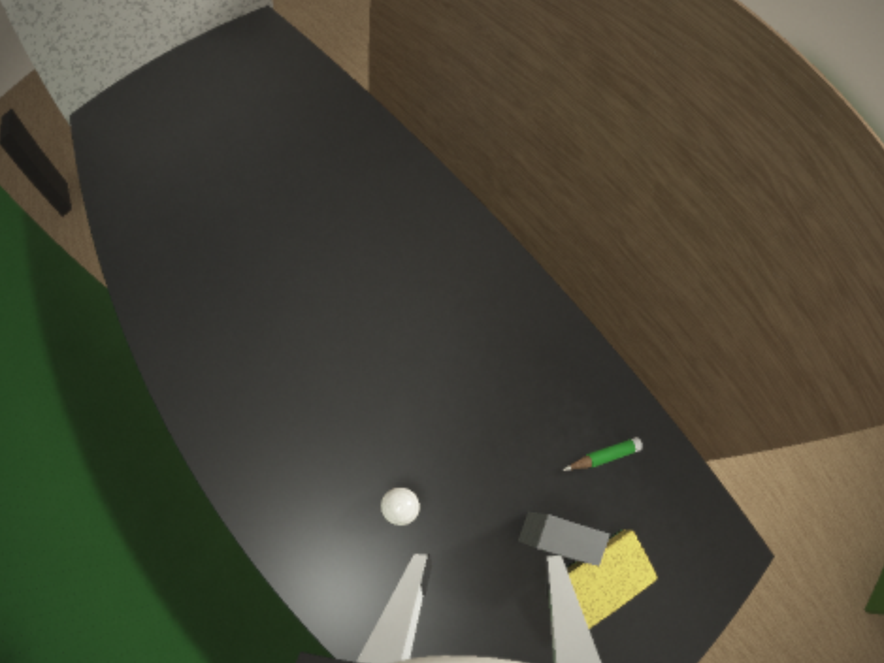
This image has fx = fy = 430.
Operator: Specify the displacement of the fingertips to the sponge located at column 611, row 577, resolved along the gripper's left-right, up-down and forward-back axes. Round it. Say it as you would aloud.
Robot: right twelve centimetres, down twenty-six centimetres and forward twenty-three centimetres
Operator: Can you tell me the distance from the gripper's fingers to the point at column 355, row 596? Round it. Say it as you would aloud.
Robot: thirty-five centimetres
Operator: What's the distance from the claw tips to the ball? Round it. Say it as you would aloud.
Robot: twenty-nine centimetres
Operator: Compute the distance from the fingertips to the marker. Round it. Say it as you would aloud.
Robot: thirty-eight centimetres
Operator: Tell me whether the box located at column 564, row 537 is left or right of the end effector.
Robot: right
